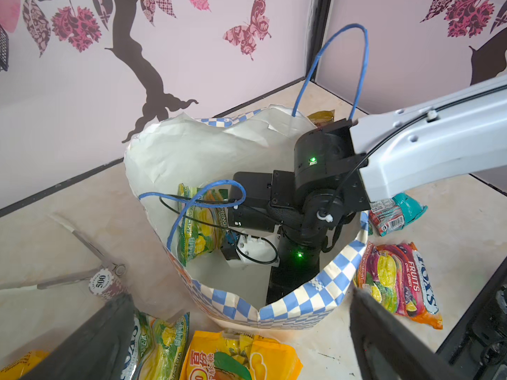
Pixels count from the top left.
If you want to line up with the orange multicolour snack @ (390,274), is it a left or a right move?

right

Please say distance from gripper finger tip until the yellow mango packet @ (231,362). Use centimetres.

about 28.7 centimetres

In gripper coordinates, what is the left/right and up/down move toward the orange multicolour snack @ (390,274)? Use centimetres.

26.4 centimetres to the right and 24.3 centimetres down

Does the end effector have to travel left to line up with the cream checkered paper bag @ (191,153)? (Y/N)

Y

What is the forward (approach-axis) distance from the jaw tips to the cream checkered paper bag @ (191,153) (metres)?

about 0.320 metres

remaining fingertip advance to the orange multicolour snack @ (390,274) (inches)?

about 8.9 inches

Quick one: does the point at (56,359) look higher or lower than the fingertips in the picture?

lower

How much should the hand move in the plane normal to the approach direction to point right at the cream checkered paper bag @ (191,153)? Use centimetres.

8.0 centimetres to the left and 6.9 centimetres down

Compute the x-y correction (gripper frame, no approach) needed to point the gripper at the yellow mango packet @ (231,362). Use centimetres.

0.8 centimetres to the left and 26.4 centimetres down

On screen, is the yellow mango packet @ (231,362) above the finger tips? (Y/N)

N

